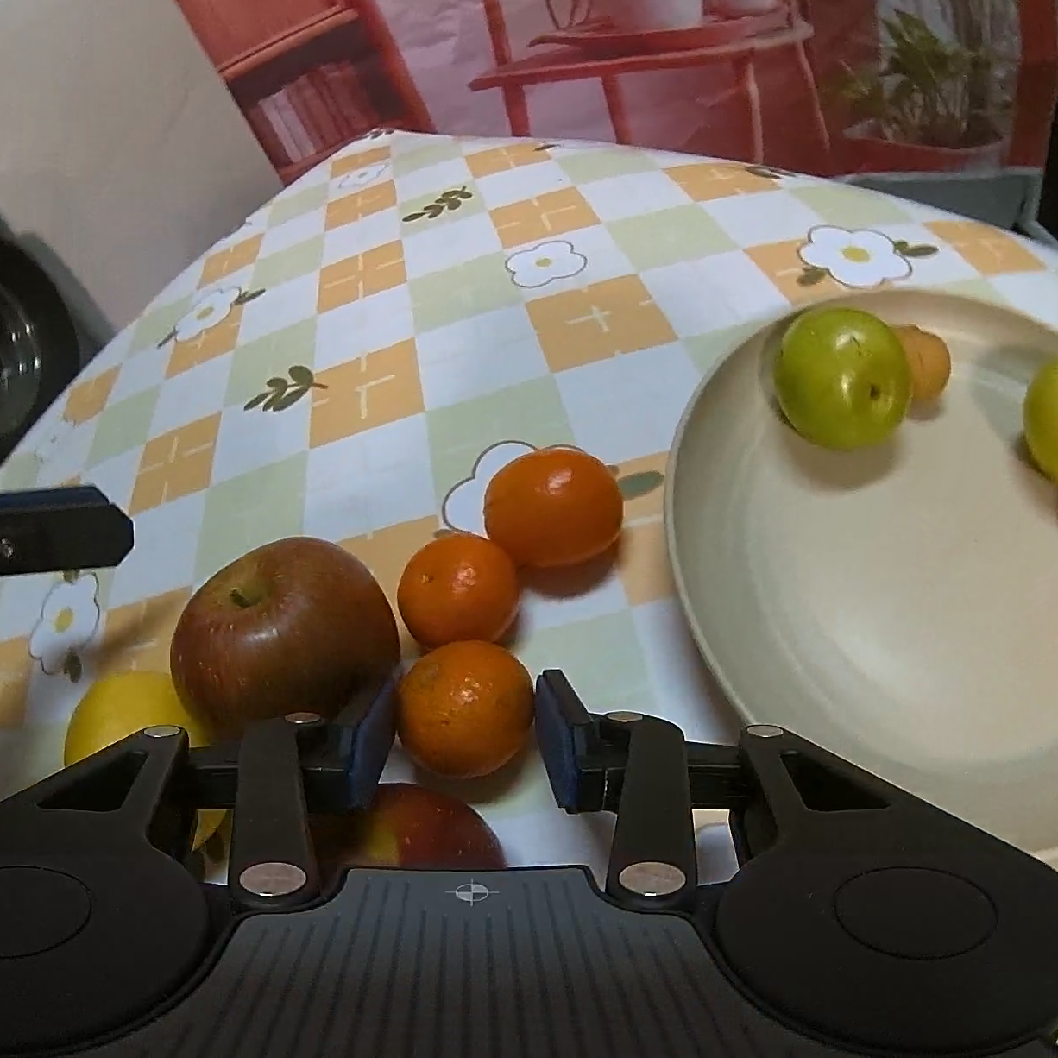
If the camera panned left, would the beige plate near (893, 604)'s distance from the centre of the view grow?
Yes

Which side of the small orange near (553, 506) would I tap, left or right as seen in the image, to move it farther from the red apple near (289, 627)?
Left

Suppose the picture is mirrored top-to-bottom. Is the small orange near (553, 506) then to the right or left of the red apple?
Right

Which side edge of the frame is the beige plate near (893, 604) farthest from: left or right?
Left

